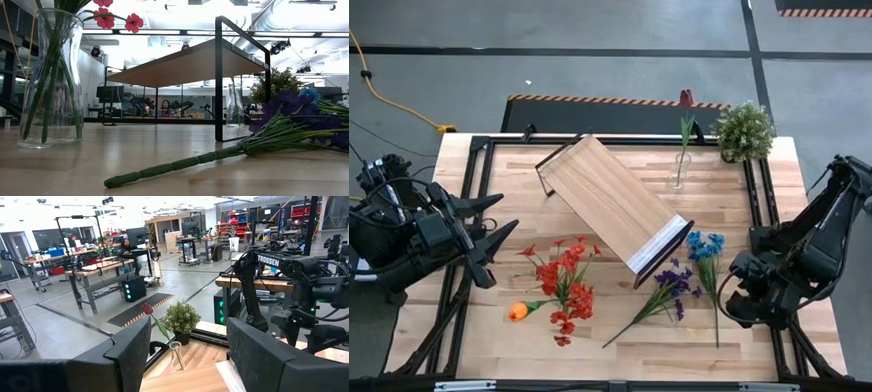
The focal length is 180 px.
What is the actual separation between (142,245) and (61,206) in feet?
9.370

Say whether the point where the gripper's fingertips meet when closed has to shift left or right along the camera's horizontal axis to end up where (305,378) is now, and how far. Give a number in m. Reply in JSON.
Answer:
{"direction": "right", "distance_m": 0.027}

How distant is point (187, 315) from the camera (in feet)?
2.690

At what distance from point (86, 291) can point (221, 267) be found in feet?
12.397

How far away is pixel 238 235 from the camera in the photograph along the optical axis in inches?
206.79

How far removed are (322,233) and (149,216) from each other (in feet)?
15.877

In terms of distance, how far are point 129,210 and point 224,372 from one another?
228.11 inches

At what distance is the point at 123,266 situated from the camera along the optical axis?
4.113 metres

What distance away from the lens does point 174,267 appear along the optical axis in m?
6.106

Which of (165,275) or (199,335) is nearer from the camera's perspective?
(199,335)

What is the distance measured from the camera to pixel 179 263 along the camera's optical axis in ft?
20.722

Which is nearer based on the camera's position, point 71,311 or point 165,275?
point 71,311

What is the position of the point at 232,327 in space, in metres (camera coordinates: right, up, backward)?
(0.031, -0.018, -0.096)

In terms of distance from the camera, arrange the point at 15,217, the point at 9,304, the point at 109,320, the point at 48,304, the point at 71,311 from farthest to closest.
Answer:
the point at 15,217 > the point at 48,304 > the point at 71,311 > the point at 109,320 > the point at 9,304

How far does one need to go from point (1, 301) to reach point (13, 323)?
0.346m

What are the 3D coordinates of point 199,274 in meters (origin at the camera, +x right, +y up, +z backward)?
(0.713, 0.626, -5.204)

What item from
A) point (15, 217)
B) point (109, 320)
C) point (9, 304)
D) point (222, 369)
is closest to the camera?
point (222, 369)

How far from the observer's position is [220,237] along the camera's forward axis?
543.2 cm

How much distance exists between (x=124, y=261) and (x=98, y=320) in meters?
1.453

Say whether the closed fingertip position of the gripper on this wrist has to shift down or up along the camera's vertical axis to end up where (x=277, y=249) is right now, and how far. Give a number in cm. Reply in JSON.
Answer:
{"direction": "up", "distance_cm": 64.2}

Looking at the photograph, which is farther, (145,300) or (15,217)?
(15,217)

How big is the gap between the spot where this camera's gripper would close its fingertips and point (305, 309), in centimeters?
52.1

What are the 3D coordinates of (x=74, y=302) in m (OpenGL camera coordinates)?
(-2.470, -0.159, -4.258)

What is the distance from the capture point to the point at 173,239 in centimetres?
587.1

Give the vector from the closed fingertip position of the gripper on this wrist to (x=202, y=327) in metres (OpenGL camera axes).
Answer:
(0.143, -0.167, -0.896)

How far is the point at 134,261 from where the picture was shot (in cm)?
426.0

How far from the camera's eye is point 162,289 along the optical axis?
14.424 ft
